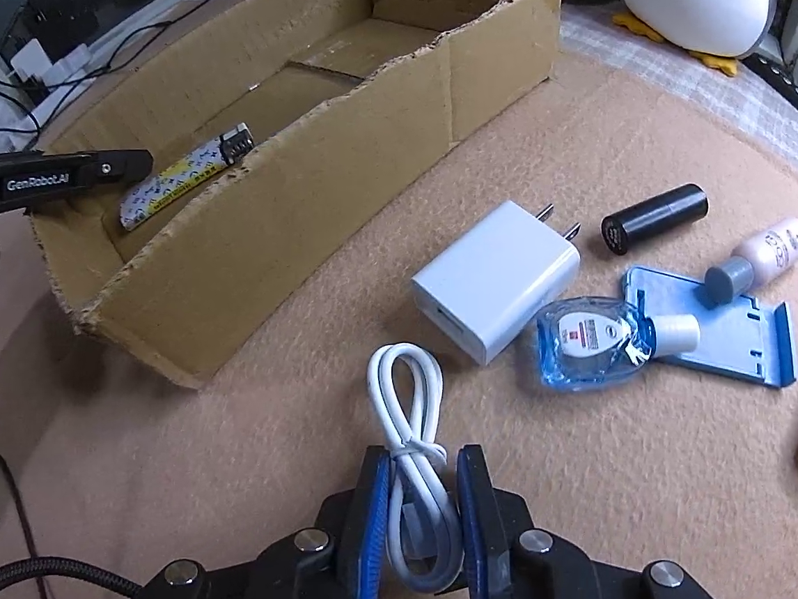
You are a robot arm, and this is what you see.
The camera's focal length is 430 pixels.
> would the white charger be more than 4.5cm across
no
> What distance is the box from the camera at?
21.4cm.
